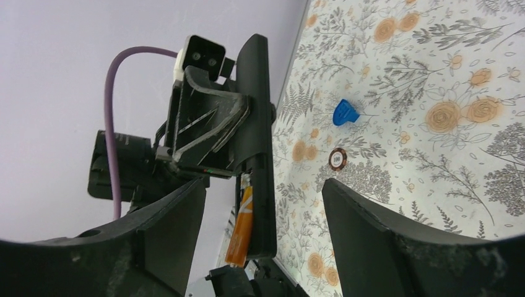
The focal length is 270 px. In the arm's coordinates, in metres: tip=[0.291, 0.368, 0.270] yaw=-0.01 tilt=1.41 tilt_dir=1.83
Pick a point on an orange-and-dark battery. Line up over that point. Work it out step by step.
Orange-and-dark battery: at (241, 236)
Where the gripper would land: (263, 184)
Offset right in the picture: about -0.006 m
Offset up in the picture: about -0.028 m
Picture right, in the arm's axes = (cos(yaw), sin(yaw)) = (cos(-0.01), sin(-0.01)) = (1.000, -0.010)
Picture up, in the arm's axes = (-sin(yaw), cos(yaw)) = (0.010, 1.000)
Move = offset right * picture right + offset up * picture up = -0.006 * (1.000, -0.010) + (-0.028) * (0.010, 1.000) = (-0.006, -0.028) m
Target = tip + move = (0.291, 0.368) + (-0.006, -0.028) = (0.285, 0.340) m
Distance to move = sqrt((-0.006)^2 + (-0.028)^2) = 0.029 m
Lined up to begin with (within 0.02 m)? 0.029 >= 0.02, so no
